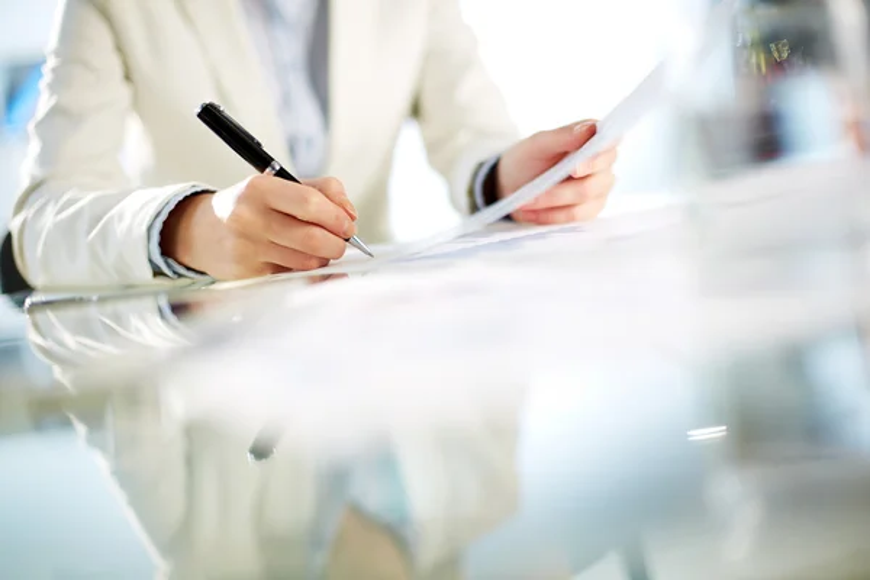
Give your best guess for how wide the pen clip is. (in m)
0.004m
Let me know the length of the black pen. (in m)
0.132m
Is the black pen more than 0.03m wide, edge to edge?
Nope
